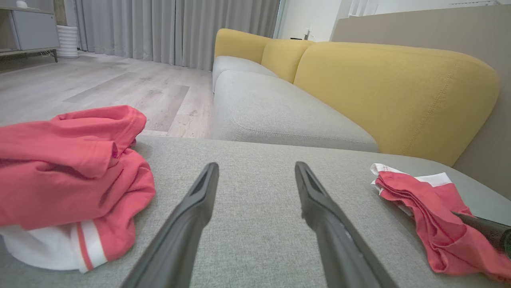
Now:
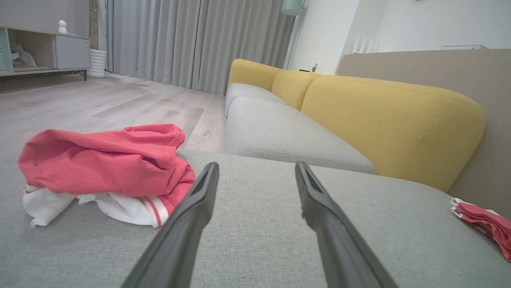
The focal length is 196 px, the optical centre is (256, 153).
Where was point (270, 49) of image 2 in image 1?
[258, 17]
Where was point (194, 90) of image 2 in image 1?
[178, 66]
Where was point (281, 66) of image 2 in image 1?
[270, 35]
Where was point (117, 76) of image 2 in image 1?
[93, 54]
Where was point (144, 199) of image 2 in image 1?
[72, 226]
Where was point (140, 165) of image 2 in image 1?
[39, 181]
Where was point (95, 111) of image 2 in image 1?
[67, 95]
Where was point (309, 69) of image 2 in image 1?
[301, 36]
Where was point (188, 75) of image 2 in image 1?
[170, 50]
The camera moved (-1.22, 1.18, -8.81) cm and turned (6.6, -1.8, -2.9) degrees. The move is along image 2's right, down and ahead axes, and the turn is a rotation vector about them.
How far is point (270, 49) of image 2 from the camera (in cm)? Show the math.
Same point in image 1: (258, 17)
Lens distortion: small
Corrected for the turn = (258, 17) rotated by (-6.6, 1.8, 2.9) degrees = (270, 48)
Shift in y = 48 - 49 = -1 px, too small to triangulate
Depth: about 339.2 cm
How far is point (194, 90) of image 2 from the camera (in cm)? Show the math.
Same point in image 1: (178, 66)
Lens distortion: small
Corrected for the turn = (178, 66) rotated by (-6.6, 1.8, 2.9) degrees = (192, 89)
Shift in x = 192 - 194 = -2 px, too small to triangulate
Depth: about 330.5 cm
